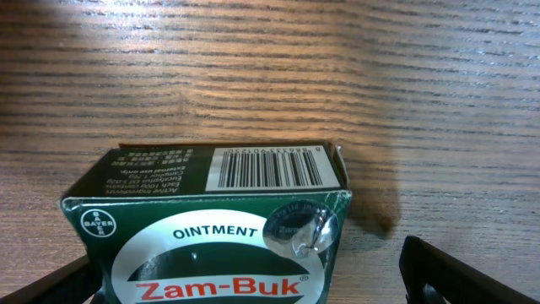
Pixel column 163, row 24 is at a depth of 7 cm.
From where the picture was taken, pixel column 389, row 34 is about 7 cm away.
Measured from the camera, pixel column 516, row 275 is 12 cm away.
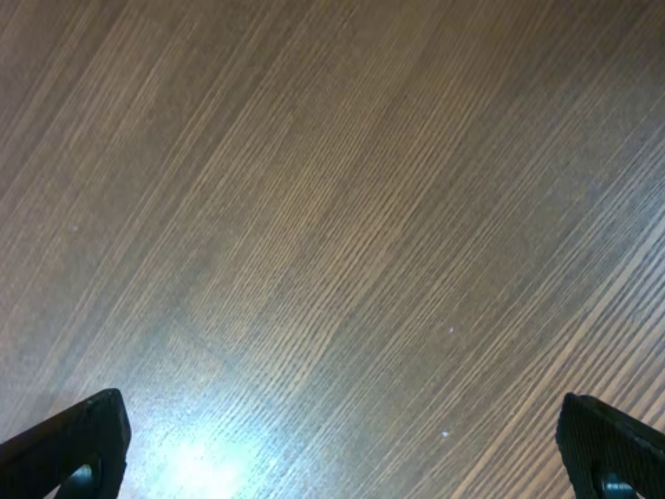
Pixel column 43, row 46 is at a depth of 34 cm.
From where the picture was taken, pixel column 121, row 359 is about 34 cm away.
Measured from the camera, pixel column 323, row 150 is 30 cm away.
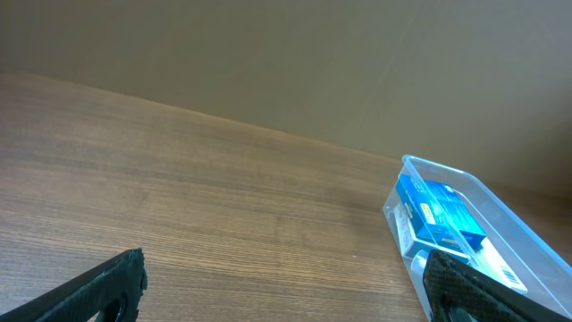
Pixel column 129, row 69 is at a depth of 53 cm.
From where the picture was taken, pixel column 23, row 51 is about 50 cm away.
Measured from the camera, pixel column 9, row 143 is 36 cm away.
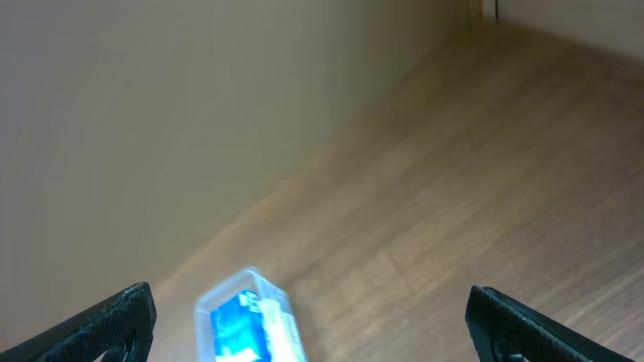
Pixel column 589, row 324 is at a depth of 37 cm.
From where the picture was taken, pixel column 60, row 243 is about 59 cm away.
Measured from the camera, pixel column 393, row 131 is 66 cm away.
